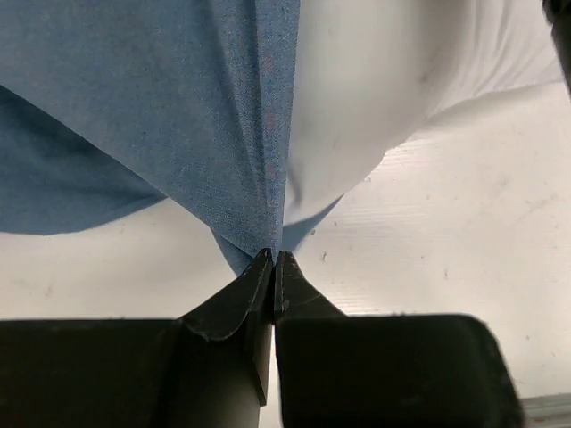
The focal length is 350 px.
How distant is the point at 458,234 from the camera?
0.380m

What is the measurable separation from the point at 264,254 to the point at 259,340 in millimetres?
45

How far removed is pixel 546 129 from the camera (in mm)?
388

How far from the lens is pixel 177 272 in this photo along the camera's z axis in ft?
1.089

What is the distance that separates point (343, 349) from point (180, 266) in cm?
32.0

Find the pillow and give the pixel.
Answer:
(375, 89)

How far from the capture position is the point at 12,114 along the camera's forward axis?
0.270 m

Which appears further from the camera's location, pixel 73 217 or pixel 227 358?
pixel 73 217

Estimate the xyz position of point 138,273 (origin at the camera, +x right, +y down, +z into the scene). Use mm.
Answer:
(-140, 51, 326)

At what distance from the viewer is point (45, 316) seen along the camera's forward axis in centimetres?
31.5

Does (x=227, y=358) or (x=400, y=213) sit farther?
(x=400, y=213)

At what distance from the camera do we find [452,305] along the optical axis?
0.386 m

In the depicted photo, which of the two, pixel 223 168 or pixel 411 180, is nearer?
pixel 223 168

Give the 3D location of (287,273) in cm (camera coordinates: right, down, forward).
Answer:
(0.0, 1.7, 11.2)

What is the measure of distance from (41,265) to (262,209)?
259 millimetres

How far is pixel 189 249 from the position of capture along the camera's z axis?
33.2 centimetres

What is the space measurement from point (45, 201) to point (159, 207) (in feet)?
0.301

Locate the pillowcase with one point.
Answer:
[224, 117]

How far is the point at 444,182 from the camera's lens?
1.221 ft
